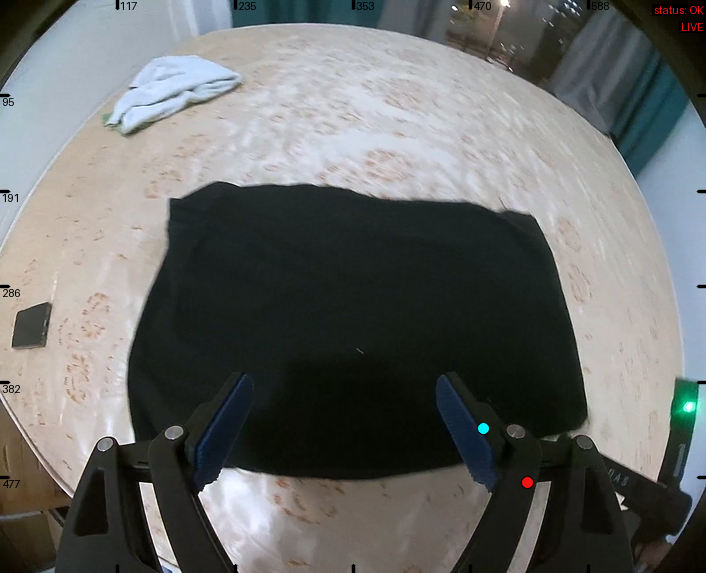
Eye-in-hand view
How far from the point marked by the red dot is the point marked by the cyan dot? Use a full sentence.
A straight line from the point marked by the cyan dot to the point marked by the red dot would be 2.3 centimeters long.
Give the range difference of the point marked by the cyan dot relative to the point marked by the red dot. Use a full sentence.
Behind the point marked by the red dot, at a greater camera distance, sits the point marked by the cyan dot, by 2.3 centimeters.
